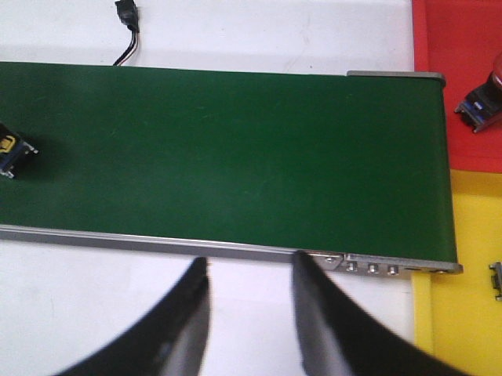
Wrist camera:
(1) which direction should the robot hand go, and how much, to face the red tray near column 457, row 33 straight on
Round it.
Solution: right 0.22 m; up 0.07 m
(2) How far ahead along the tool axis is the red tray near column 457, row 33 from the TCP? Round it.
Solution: approx. 0.35 m
